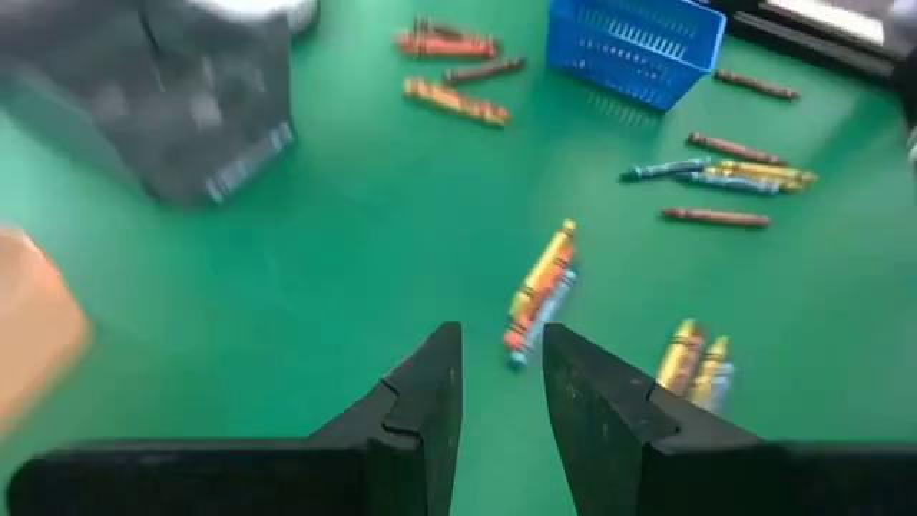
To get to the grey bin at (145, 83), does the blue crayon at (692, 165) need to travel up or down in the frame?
Up
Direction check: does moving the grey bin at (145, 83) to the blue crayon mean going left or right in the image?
Right
